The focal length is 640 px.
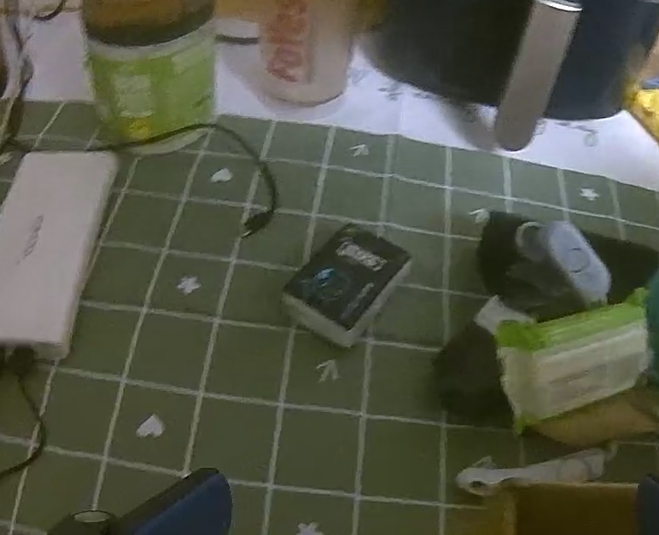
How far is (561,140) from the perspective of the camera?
53.5cm

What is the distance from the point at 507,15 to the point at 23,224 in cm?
39.1

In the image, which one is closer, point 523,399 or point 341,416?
point 523,399

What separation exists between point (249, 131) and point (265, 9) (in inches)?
4.03

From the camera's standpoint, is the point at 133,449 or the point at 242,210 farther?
the point at 242,210

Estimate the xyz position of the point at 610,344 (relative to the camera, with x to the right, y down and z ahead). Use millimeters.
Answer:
(161, 43, 337)

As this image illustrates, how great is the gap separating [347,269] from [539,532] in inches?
8.73

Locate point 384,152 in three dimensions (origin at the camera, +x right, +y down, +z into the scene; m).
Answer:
(0.042, -0.092, 0.502)

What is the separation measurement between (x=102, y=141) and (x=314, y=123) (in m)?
0.175

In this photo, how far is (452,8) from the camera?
47.5 centimetres

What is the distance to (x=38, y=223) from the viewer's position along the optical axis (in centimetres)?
40.7

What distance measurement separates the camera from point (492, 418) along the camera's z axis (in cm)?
36.6

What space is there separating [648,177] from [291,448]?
1.315 feet

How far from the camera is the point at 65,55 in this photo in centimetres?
55.9

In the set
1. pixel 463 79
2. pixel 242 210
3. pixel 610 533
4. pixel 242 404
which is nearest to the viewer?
pixel 610 533

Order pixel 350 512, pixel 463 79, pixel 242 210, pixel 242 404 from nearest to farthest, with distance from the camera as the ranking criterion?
1. pixel 350 512
2. pixel 242 404
3. pixel 242 210
4. pixel 463 79

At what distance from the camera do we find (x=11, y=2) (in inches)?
22.20

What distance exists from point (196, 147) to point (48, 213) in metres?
0.131

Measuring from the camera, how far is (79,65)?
0.549 meters

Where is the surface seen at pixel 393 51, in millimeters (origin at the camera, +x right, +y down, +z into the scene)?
(52, -193, 541)

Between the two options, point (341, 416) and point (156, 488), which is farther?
point (341, 416)

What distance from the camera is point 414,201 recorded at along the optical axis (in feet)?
1.544

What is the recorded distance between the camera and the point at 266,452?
346 mm
